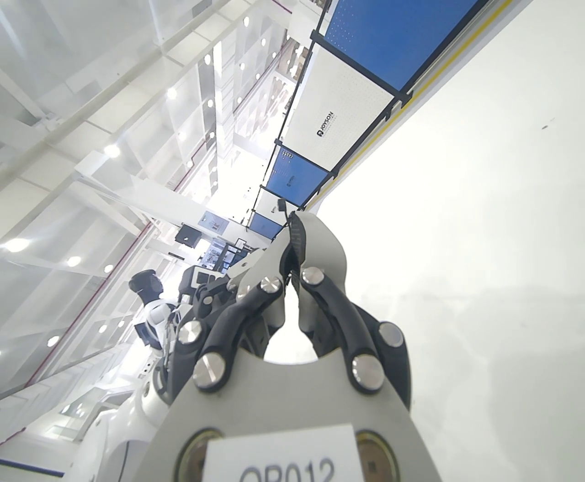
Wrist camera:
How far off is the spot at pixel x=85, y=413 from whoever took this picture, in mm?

5314 millimetres

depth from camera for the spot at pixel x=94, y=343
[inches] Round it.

246 inches

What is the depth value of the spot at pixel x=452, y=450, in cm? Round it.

13 centimetres

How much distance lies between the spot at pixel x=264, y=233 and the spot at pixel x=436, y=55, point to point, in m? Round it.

4.77 metres

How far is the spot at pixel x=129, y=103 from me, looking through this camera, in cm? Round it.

468 centimetres

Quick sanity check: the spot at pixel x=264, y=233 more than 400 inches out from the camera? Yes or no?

No

